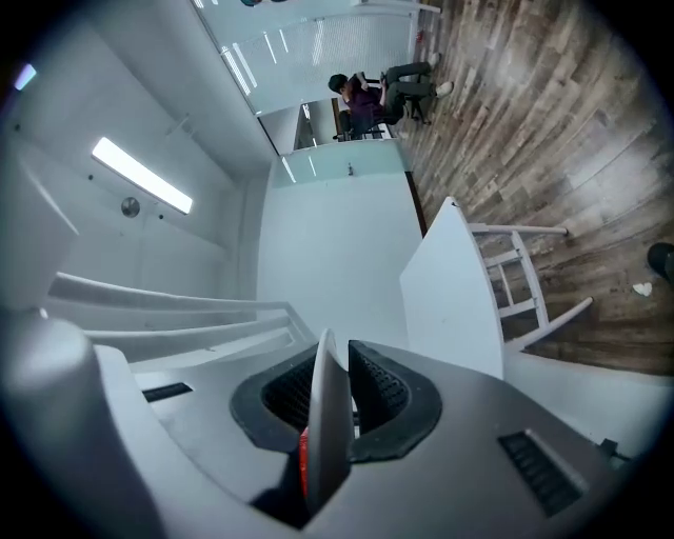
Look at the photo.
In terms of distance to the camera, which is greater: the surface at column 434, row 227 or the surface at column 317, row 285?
The surface at column 317, row 285.

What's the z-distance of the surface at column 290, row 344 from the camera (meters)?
1.87 m.

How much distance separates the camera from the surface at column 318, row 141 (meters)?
4.64 m.

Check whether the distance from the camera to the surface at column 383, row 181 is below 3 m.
Yes.

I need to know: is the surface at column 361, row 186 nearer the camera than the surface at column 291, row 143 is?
Yes.

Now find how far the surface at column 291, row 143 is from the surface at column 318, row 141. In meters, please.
2.56 m.

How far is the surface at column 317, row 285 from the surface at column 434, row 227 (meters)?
1.69 m.

